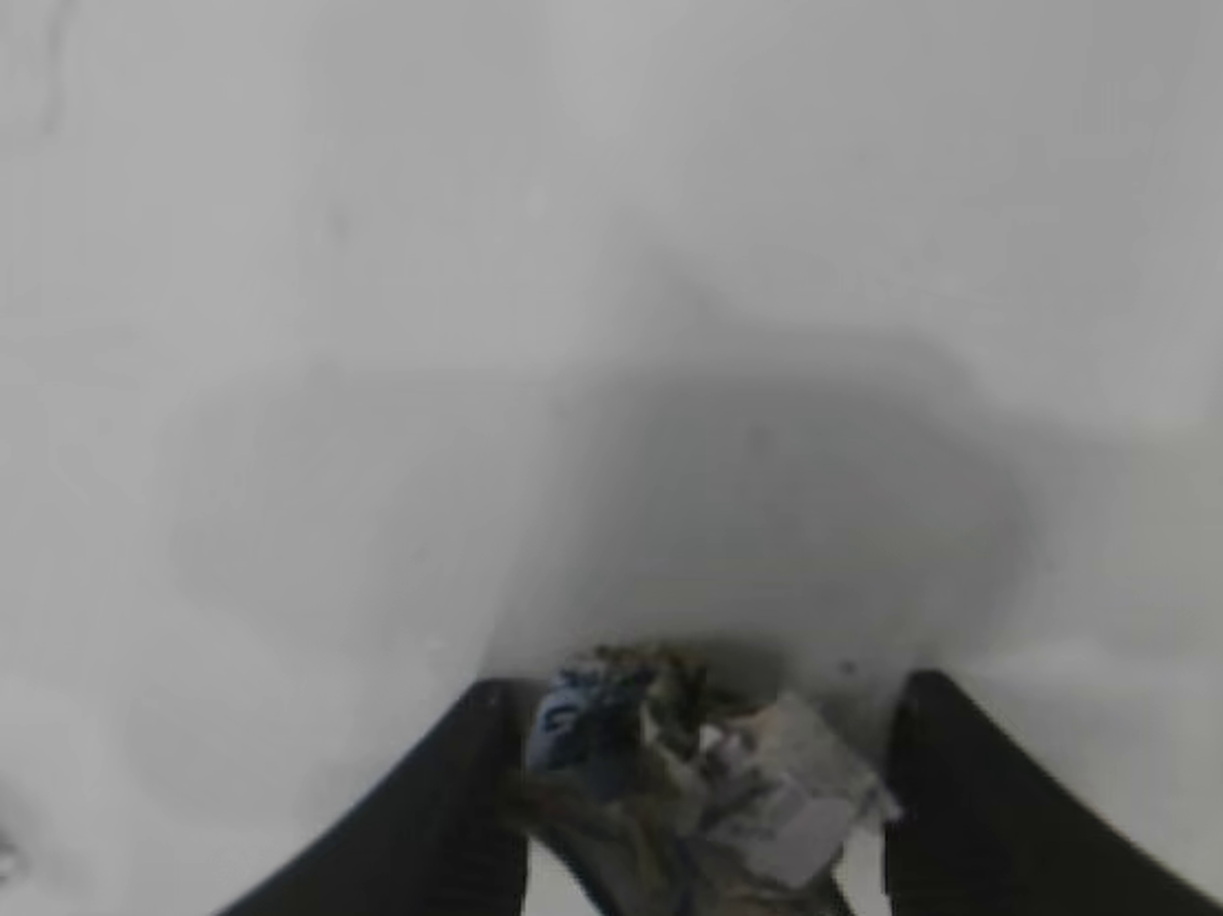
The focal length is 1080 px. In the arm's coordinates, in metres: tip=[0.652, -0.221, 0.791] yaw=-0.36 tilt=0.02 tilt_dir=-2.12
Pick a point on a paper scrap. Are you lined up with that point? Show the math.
Paper scrap: pixel (696, 822)
Spot straight below the gripper: (699, 710)
Error right in the picture ≈ -0.001 m
Error up in the picture ≈ 0.005 m, after correcting for the viewing angle (in raw pixels, the point is below the landing spot)
Picture right, in the arm's axes = (cos(yaw), sin(yaw)) = (cos(-0.36), sin(-0.36)) = (0.936, -0.352)
Picture up, in the arm's axes = (-sin(yaw), cos(yaw)) = (0.352, 0.936)
Move = error right × picture right + error up × picture up = -0.001 × (0.936, -0.352) + 0.005 × (0.352, 0.936) = (0.001, 0.005) m
Target = tip + move = (0.652, -0.221) + (0.001, 0.005) = (0.653, -0.216) m
Length of the move = √(0.001² + 0.005²) = 0.005 m
Lined up (within 0.02 m)? 0.005 < 0.02, so yes
